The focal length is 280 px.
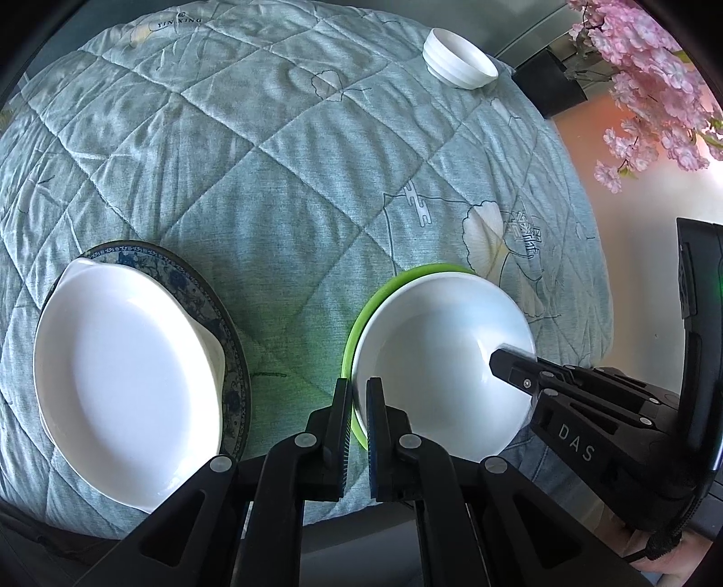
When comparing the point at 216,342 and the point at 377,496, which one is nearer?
the point at 377,496

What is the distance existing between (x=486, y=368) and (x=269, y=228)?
0.549 ft

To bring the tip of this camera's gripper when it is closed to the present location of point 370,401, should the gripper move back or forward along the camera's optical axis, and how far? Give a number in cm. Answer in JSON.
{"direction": "back", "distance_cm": 2.8}

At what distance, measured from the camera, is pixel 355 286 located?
0.616 ft

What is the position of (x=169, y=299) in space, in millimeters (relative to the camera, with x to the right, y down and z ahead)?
(-96, -7, 114)

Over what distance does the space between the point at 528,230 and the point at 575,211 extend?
0.586 ft

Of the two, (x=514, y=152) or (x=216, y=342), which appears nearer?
(x=216, y=342)

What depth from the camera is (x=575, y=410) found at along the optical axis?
83mm

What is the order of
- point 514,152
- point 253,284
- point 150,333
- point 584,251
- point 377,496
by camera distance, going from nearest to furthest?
point 377,496, point 150,333, point 253,284, point 514,152, point 584,251

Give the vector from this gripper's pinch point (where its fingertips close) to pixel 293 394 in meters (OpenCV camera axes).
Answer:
(-0.044, 0.017, 0.038)

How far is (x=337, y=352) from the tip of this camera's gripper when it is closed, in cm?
5.4

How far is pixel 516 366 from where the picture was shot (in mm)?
139

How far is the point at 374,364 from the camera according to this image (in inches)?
5.59

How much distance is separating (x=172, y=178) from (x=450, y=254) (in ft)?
0.732

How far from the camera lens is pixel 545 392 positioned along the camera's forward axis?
0.100 meters

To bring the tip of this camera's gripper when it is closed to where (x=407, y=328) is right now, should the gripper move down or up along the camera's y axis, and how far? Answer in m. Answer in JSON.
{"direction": "up", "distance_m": 0.027}

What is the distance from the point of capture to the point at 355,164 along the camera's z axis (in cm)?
19.3

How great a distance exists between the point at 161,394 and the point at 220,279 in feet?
0.263

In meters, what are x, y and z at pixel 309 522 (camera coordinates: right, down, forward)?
(-0.039, 0.157, 0.164)

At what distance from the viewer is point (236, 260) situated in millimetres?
160

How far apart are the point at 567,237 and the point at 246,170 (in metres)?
0.396

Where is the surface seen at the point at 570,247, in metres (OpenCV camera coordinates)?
(0.293, -0.093, 0.302)

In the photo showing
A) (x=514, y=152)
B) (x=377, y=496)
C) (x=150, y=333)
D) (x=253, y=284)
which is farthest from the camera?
(x=514, y=152)

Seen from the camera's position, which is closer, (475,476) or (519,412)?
(475,476)

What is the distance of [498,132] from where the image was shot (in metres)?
0.267

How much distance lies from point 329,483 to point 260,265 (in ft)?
0.452

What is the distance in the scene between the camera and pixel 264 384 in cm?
16.3
